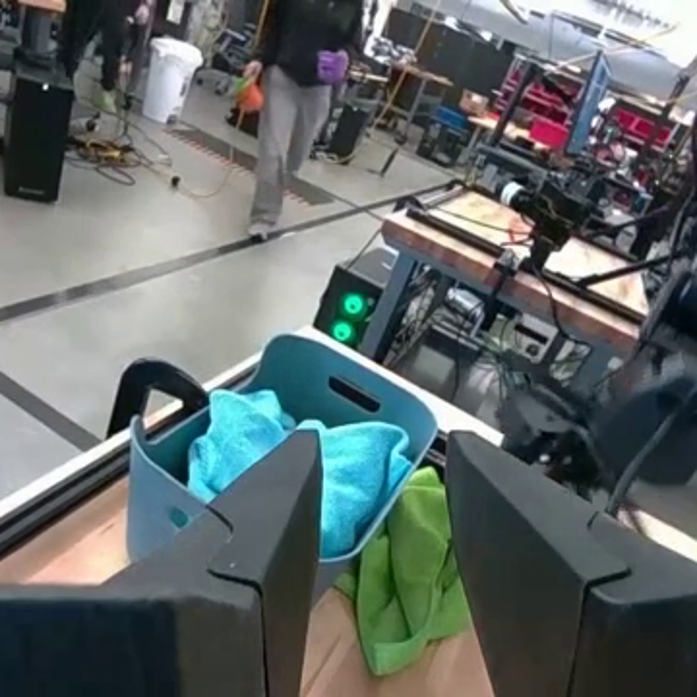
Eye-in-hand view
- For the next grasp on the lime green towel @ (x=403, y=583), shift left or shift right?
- I'm going with right.
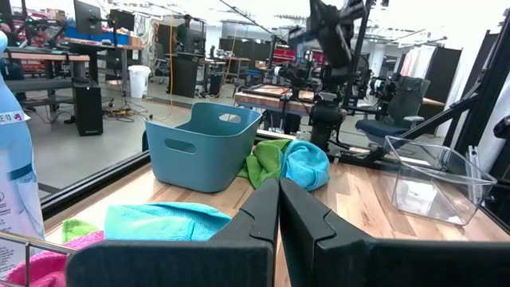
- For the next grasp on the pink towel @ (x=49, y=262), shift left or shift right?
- I'm going with left.
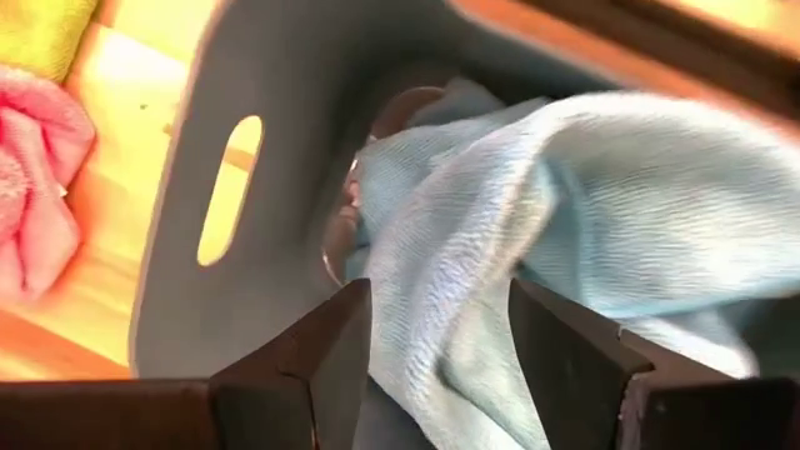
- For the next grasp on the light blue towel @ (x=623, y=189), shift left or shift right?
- I'm going with right.
